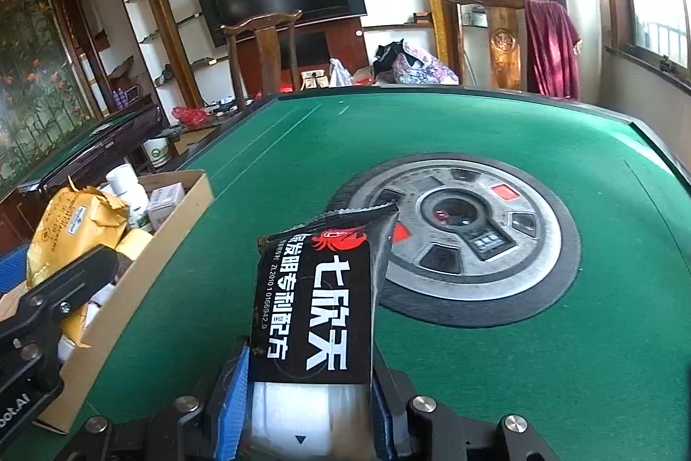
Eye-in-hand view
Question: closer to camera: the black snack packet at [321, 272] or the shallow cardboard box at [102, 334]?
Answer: the black snack packet

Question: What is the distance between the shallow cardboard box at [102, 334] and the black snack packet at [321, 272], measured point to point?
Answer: 19.4 cm

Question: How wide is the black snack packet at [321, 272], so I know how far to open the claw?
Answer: 4.7 cm

